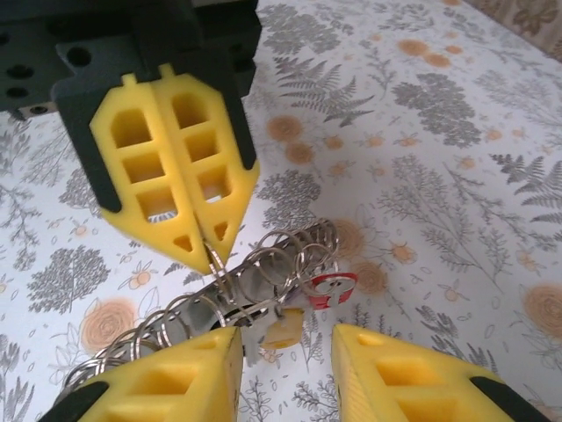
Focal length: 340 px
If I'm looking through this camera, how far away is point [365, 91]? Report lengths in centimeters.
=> 41.4 centimeters.
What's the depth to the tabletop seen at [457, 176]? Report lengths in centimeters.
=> 33.7 centimeters.
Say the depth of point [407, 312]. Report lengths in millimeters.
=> 261 millimeters.
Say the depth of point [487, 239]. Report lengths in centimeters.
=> 29.6 centimeters.
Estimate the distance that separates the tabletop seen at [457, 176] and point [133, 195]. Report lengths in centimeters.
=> 32.0 centimeters.
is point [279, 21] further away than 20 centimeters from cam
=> Yes.
